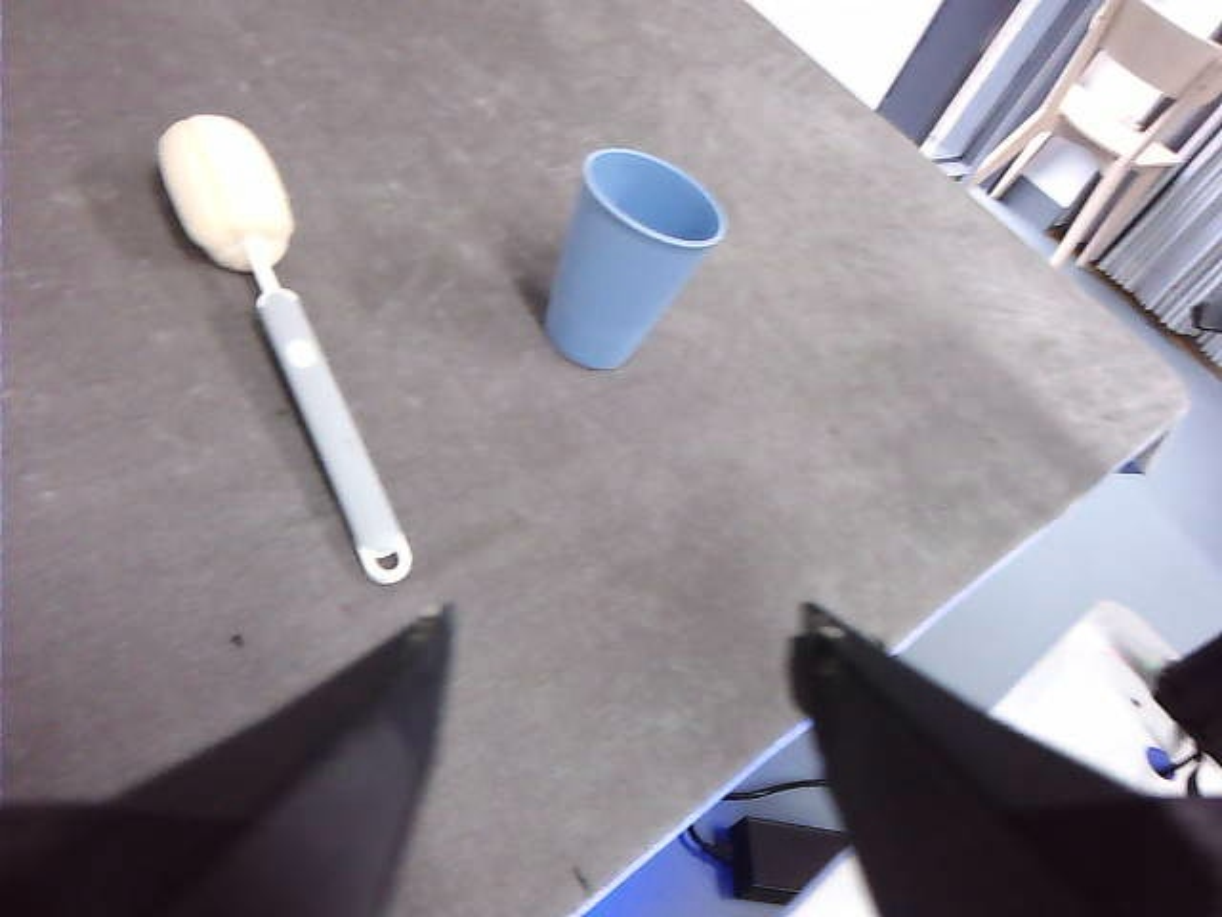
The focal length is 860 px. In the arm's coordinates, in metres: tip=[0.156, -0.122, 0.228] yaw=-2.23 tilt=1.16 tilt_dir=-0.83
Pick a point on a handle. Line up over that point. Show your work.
Handle: at (379, 543)
Spot straight below the gripper: below the image
Error right in the image ≈ -0.034 m
Error up in the image ≈ 0.171 m
Image right, in the arm's axes = (cos(yaw), sin(yaw)) = (cos(-2.23), sin(-2.23)) = (-0.612, -0.790)
Image up, in the arm's axes = (-sin(yaw), cos(yaw)) = (0.790, -0.612)
Move = error right × image right + error up × image up = -0.034 × (-0.612, -0.790) + 0.171 × (0.790, -0.612) = (0.156, -0.078) m
New position = tip + move = (0.156, -0.122) + (0.156, -0.078) = (0.312, -0.200) m
Distance to move = √(0.156² + (-0.078)²) = 0.174 m
Lined up before the move (within 0.02 m)? 0.174 ≥ 0.02, so no
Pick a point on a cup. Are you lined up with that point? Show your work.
Cup: at (621, 277)
Spot straight below the gripper: below the image
Error right in the image ≈ 0.054 m
Error up in the image ≈ 0.337 m
Image right, in the arm's axes = (cos(yaw), sin(yaw)) = (cos(-2.23), sin(-2.23)) = (-0.612, -0.790)
Image up, in the arm's axes = (-sin(yaw), cos(yaw)) = (0.790, -0.612)
Move = error right × image right + error up × image up = 0.054 × (-0.612, -0.790) + 0.337 × (0.790, -0.612) = (0.233, -0.249) m
New position = tip + move = (0.156, -0.122) + (0.233, -0.249) = (0.389, -0.371) m
Distance to move = √(0.233² + (-0.249)²) = 0.341 m
Lined up (within 0.02 m)? 0.341 ≥ 0.02, so no
